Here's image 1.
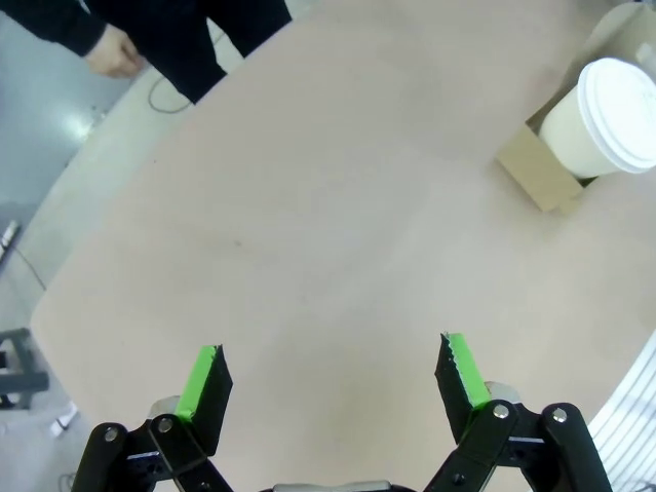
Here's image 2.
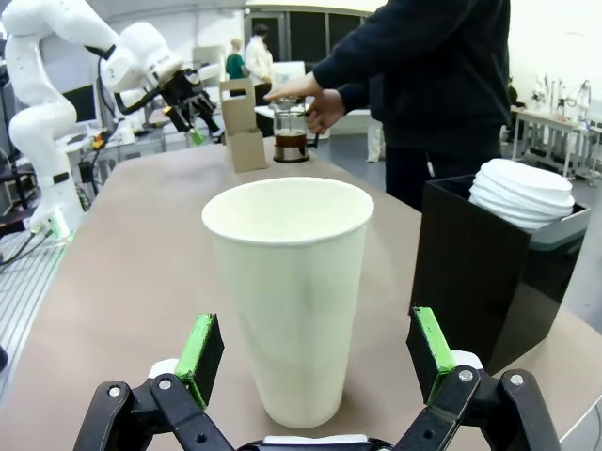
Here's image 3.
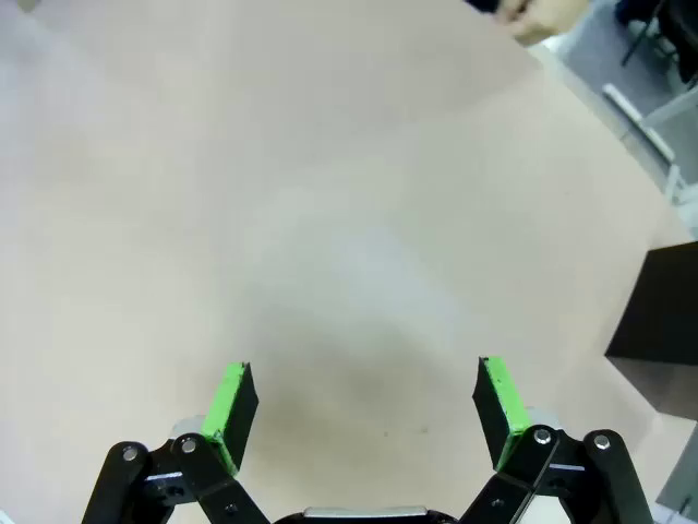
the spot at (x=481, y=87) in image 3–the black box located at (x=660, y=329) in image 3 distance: 0.234 m
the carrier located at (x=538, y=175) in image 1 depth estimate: 0.317 m
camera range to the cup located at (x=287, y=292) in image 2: 0.153 m
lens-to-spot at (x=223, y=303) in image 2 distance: 0.365 m
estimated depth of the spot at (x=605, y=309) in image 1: 0.340 m
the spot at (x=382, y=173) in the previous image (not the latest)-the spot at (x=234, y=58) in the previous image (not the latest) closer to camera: the spot at (x=382, y=173) in the previous image (not the latest)
